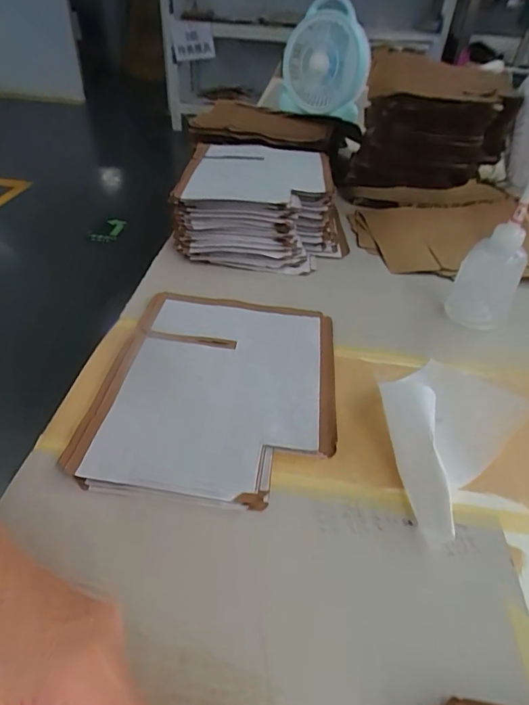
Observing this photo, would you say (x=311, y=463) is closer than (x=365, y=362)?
Yes

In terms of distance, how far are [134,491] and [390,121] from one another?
2.052ft

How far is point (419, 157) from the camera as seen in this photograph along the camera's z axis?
2.239 ft

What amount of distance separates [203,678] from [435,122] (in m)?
0.722

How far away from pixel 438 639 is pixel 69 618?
8.42 inches

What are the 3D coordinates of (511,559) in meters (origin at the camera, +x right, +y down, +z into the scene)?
(0.175, 0.146, 0.310)

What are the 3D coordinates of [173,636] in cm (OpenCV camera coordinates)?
(-5.4, 16.7, 25.9)

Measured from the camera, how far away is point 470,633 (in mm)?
271

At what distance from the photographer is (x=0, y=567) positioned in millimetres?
206

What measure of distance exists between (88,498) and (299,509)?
156mm

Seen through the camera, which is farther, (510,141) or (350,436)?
(510,141)

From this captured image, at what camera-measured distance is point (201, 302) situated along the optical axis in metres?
0.508

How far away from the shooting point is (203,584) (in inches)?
11.23

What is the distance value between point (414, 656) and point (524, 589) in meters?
0.095

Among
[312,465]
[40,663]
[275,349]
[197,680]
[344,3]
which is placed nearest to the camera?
[40,663]

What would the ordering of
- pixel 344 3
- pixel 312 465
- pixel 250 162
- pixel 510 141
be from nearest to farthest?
pixel 312 465 < pixel 250 162 < pixel 510 141 < pixel 344 3

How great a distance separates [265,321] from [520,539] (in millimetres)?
302

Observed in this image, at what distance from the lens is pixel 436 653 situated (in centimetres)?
26.2

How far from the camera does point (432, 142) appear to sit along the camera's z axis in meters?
0.678

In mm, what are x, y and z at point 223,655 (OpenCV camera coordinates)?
(-24, 176, 255)

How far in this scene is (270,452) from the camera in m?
0.359

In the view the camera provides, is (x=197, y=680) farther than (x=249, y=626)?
No

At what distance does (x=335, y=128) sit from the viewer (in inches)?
32.32
